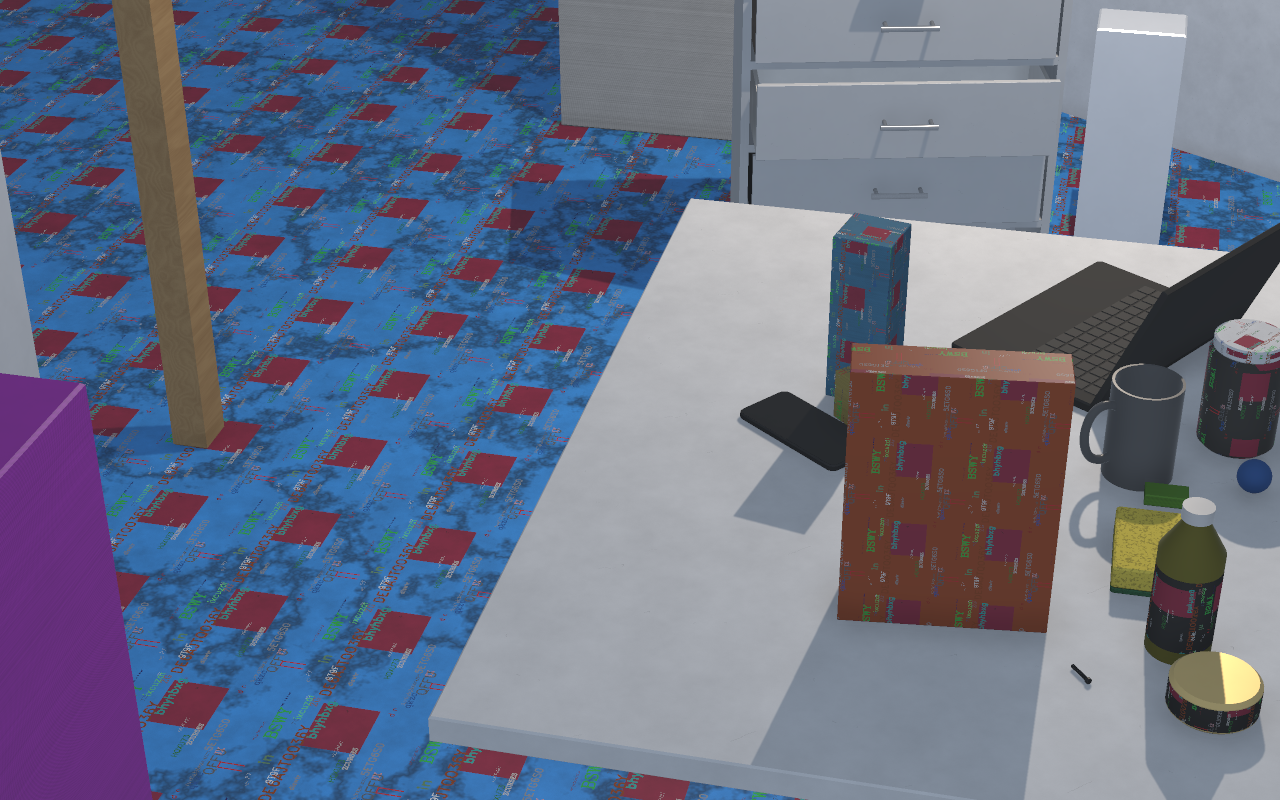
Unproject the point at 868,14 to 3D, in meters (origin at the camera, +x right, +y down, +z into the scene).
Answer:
(0.416, -0.703, 3.870)

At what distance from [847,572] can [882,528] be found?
0.202 ft

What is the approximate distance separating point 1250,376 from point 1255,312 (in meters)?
0.37

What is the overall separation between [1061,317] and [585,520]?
27.64 inches

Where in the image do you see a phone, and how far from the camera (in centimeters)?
(800,428), 236.0 centimeters

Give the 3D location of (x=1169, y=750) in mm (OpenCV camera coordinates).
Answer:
(475, 314, 1903)

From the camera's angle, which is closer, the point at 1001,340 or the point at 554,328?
the point at 1001,340

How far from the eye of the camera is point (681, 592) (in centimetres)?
211.1

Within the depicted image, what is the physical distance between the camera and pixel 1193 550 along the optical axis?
194.9 centimetres

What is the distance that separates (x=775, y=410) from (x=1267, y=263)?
1.985 ft

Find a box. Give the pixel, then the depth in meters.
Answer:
(866,288), 2.345 meters

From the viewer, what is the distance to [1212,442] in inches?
91.24

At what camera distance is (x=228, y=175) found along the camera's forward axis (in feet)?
15.52

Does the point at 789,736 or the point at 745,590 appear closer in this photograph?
the point at 789,736

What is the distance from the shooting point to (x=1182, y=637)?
6.526 feet

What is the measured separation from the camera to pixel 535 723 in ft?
6.36

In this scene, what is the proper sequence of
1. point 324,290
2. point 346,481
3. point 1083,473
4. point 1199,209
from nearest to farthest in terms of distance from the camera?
point 1083,473, point 346,481, point 324,290, point 1199,209

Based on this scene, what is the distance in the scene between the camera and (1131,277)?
8.715ft

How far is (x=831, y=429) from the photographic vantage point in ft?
7.74
